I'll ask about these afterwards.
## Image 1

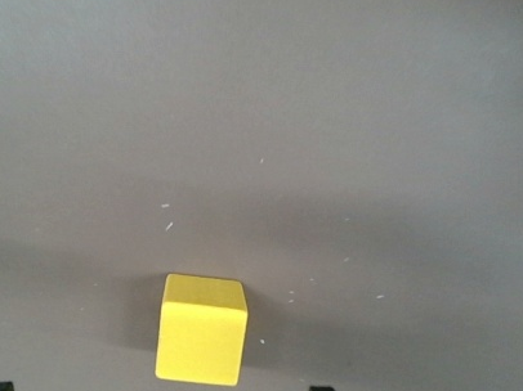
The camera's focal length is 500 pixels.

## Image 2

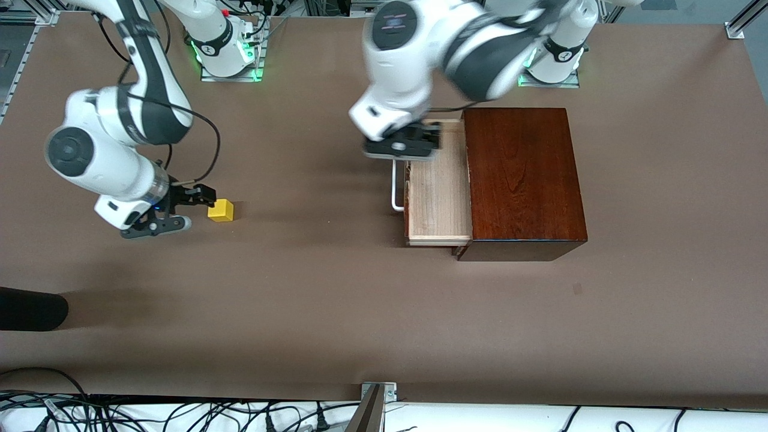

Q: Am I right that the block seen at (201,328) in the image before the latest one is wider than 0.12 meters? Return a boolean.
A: false
